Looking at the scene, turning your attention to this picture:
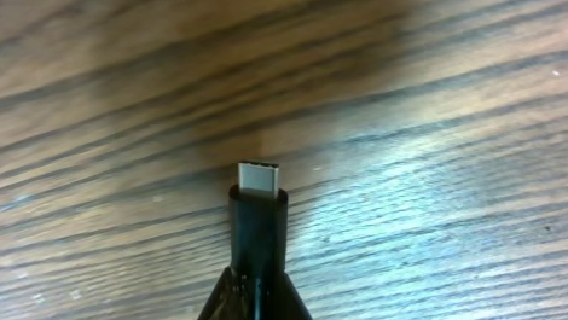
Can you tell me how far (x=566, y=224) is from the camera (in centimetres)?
10.0

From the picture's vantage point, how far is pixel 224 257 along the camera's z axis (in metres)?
0.11

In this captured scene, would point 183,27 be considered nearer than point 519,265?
Yes

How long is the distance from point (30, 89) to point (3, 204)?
0.04 m

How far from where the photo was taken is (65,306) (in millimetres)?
120

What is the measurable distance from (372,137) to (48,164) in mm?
80

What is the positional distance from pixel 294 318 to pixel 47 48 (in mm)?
75

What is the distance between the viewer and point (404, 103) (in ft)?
0.28

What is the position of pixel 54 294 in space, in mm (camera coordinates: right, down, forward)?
(-70, 41, 118)

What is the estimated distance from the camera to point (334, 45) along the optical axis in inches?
3.15

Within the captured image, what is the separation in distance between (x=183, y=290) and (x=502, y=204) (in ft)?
0.29

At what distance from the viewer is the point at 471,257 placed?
0.349 ft

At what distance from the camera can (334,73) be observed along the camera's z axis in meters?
0.08

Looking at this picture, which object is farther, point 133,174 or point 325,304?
point 325,304

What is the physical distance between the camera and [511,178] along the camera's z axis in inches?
3.72

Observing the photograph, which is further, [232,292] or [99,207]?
[99,207]

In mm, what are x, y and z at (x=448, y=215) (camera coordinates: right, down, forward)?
(41, 14, 100)

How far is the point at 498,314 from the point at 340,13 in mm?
97

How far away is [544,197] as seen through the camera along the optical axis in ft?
0.32

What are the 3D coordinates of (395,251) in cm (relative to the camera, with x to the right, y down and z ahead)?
(2.9, 2.4, 10.6)

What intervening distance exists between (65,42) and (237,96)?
38 millimetres
